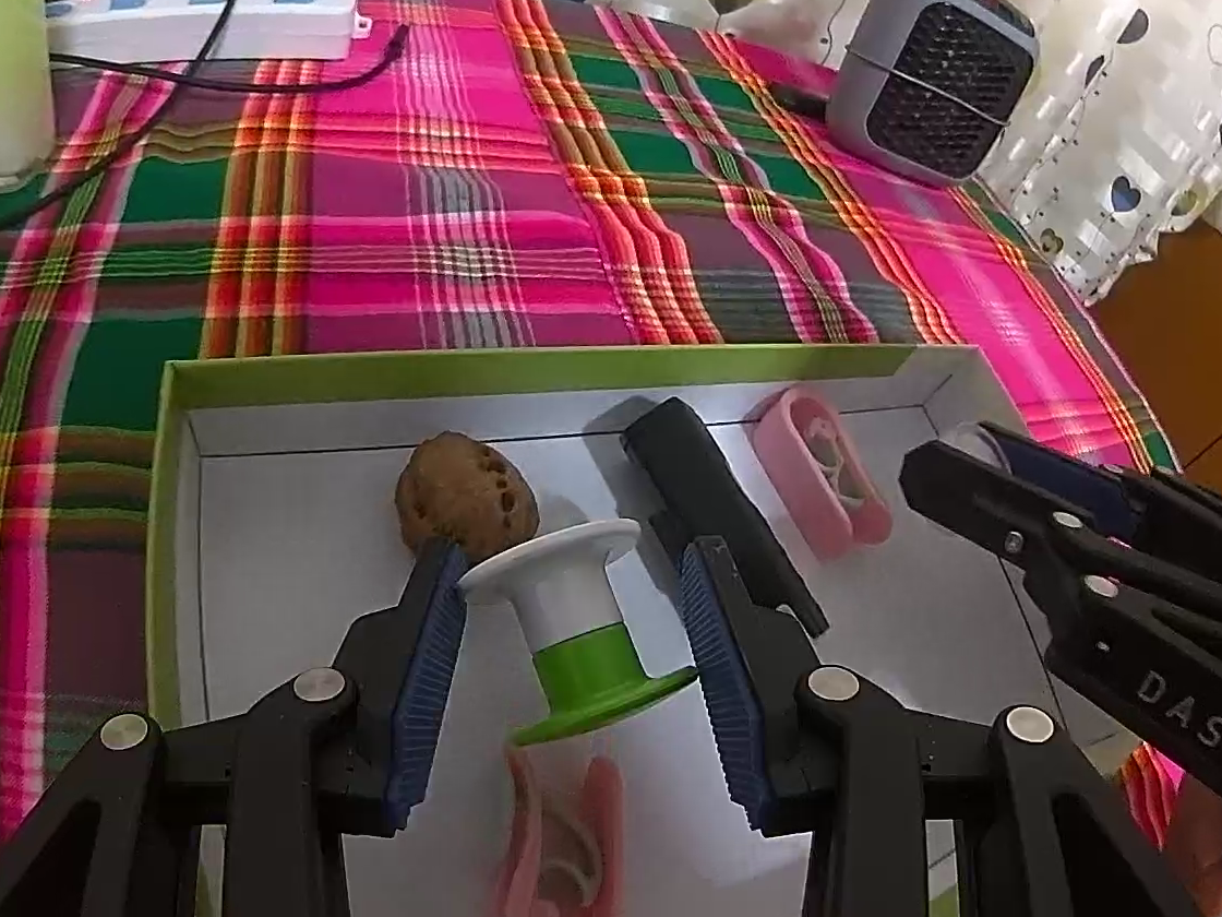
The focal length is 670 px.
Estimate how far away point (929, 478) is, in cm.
14.9
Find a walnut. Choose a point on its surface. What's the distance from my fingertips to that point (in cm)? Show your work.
Where the fingertips would meet: pixel (570, 559), depth ≈ 13.1 cm
Walnut: pixel (465, 501), depth ≈ 13.0 cm
Forward = object depth − fingertip depth = 13.0 − 13.1 = -0.1 cm
Right of the fingertips ≈ -2.1 cm
Down from the fingertips ≈ -1.2 cm
Distance = √(forward² + right² + down²) = √((-0.1)² + (-2.1)² + (-1.2)²) = 2.4 cm
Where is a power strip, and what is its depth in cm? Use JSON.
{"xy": [205, 7], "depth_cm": 22.9}
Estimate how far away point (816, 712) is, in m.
0.070
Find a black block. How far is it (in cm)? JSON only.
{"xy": [716, 507], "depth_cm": 14.7}
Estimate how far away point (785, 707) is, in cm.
7.2
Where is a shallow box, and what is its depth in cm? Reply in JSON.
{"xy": [181, 408], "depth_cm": 12.1}
